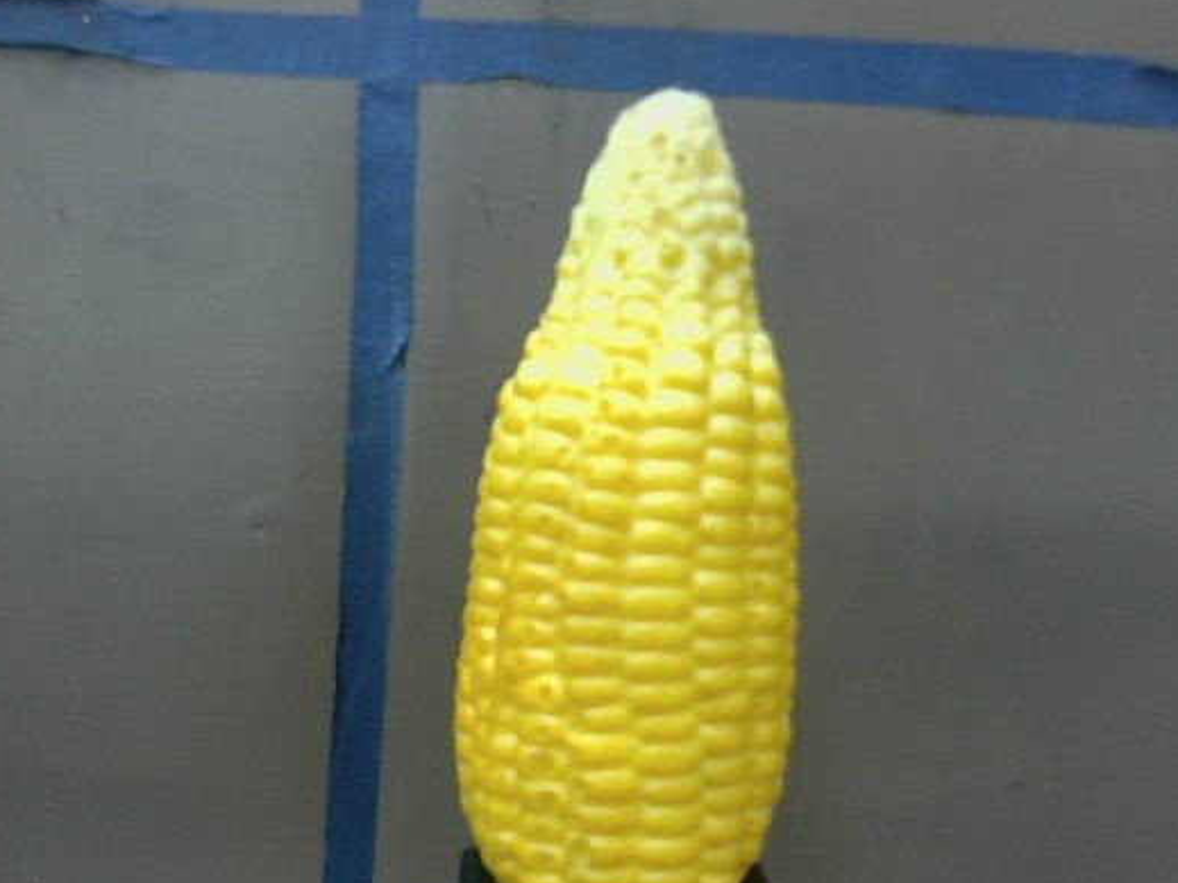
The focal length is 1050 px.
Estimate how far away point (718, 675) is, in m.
0.134
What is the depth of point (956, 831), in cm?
19.0
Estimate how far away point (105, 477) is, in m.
0.194
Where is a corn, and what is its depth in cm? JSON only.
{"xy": [629, 645], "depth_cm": 13.2}
